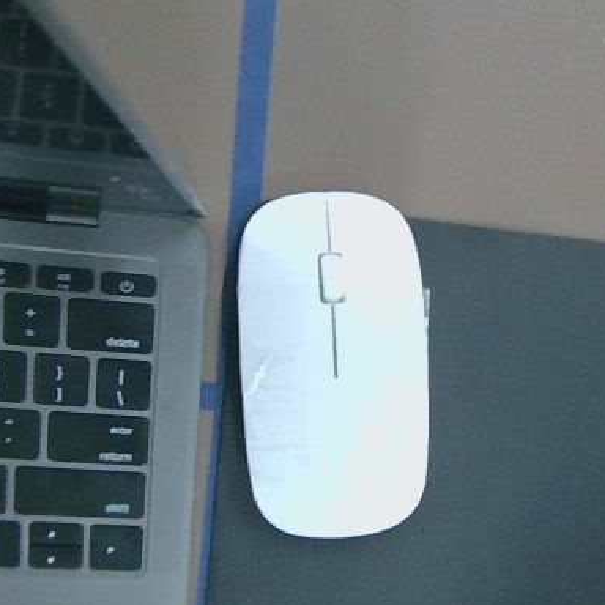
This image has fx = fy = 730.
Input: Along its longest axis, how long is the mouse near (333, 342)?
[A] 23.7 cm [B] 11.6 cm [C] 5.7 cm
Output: B
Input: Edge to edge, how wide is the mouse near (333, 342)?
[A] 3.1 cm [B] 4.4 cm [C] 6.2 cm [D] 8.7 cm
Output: C
